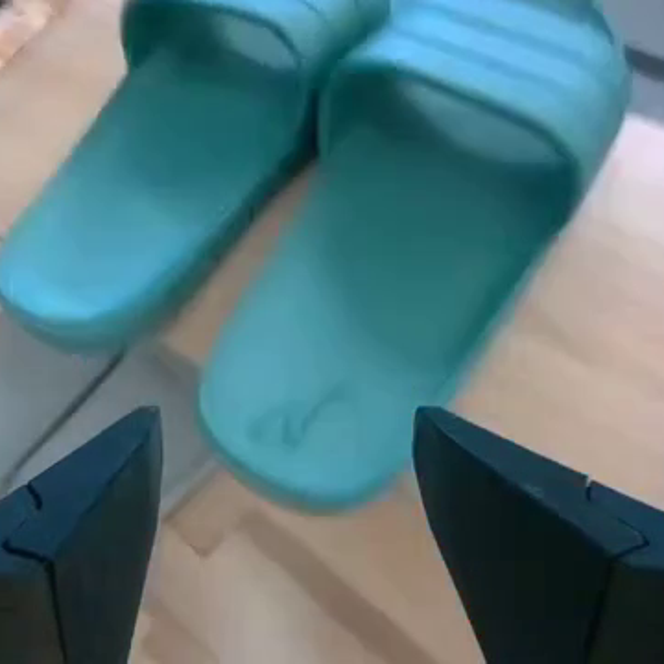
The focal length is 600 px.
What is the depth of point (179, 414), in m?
0.357
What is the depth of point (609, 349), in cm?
21.8
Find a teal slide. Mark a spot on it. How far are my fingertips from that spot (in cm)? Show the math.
Where the fingertips would meet: pixel (305, 435), depth ≈ 10.9 cm
Teal slide: pixel (443, 131), depth ≈ 22.8 cm
Ahead = object depth - fingertip depth = 22.8 - 10.9 = 11.9 cm
Right of the fingertips ≈ 6.4 cm
Down from the fingertips ≈ -9.5 cm
Total distance = √(ahead² + right² + down²) = √(11.9² + 6.4² + (-9.5)²) = 16.5 cm
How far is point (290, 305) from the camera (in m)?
0.216
